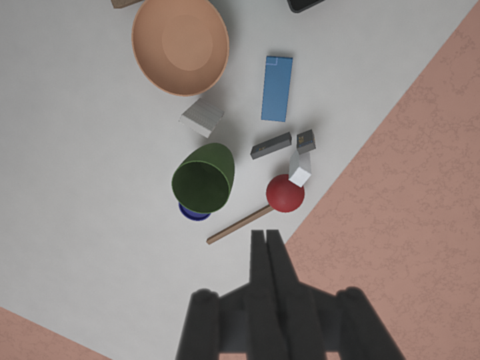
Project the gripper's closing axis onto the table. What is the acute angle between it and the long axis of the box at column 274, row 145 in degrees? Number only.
25

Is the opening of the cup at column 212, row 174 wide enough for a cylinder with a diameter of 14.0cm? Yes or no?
no

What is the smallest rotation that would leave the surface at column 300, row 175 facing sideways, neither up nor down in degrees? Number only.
90

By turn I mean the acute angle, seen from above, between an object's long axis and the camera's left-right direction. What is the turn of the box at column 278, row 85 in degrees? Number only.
87

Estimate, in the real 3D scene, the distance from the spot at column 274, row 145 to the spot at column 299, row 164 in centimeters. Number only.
4.9

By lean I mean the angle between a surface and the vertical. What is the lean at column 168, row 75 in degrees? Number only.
48

